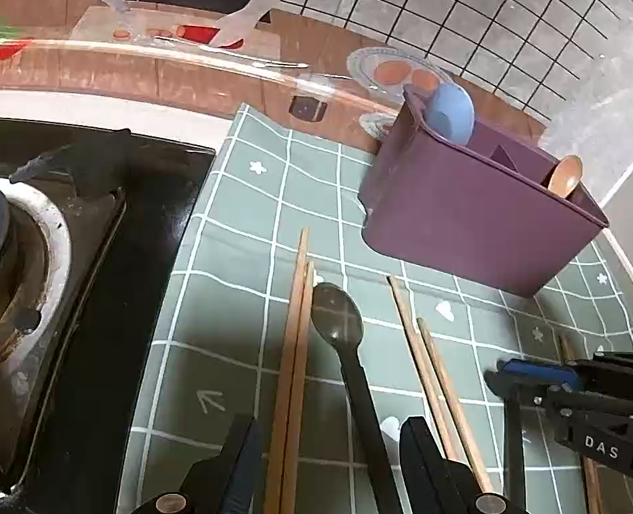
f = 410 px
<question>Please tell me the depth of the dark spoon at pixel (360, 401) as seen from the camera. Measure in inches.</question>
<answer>~8.3 in</answer>
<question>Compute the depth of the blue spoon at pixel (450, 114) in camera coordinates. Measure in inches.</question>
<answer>~8.9 in</answer>
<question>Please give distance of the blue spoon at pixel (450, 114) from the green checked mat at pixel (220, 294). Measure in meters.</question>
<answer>~0.171 m</answer>
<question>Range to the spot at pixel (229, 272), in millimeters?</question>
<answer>~239 mm</answer>
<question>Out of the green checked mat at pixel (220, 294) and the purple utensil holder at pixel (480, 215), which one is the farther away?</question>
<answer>The purple utensil holder</answer>
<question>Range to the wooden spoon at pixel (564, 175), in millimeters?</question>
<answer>~315 mm</answer>
